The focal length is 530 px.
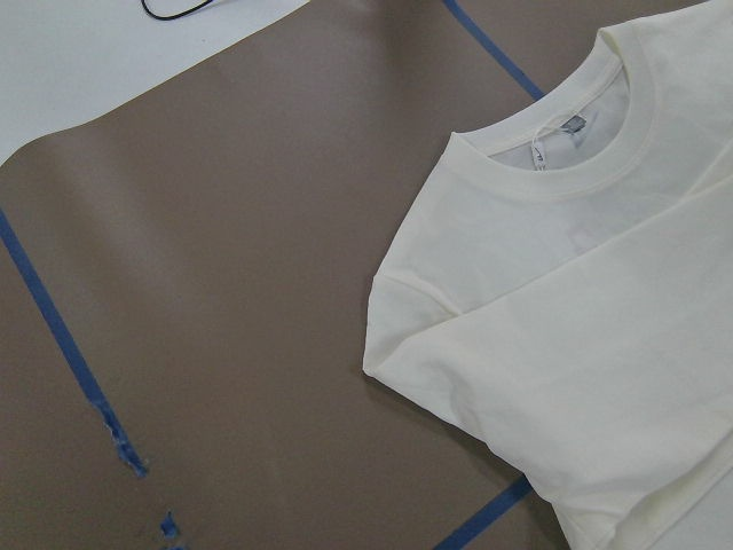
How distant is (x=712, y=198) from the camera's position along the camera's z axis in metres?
0.397

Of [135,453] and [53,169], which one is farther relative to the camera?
[53,169]

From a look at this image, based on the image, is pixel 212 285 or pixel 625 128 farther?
pixel 625 128

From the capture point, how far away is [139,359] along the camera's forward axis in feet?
1.174

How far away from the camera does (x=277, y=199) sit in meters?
0.398

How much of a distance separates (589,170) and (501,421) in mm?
203

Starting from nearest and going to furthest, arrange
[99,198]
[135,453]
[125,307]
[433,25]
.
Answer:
[135,453], [125,307], [99,198], [433,25]

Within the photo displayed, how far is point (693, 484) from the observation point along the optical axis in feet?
1.083

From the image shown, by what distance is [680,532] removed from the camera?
1.057ft

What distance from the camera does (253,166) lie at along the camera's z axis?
407 mm

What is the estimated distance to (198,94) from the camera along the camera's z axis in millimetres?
427

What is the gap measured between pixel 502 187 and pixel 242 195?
0.195 metres

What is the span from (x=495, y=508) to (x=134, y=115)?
38.8cm

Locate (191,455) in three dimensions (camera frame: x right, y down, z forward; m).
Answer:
(-0.111, 0.113, 0.338)

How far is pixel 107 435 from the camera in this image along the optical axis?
0.341 meters

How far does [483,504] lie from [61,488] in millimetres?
263

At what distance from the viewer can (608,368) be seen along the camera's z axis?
1.161ft

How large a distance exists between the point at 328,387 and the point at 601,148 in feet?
0.909

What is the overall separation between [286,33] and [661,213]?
1.085 feet

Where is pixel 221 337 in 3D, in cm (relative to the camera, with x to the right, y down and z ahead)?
(-9.9, 4.0, 36.3)

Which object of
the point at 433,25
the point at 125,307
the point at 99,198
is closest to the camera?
the point at 125,307

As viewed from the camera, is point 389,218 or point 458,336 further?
point 389,218

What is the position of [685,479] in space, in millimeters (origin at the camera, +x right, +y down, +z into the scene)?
(199, 126, 331)
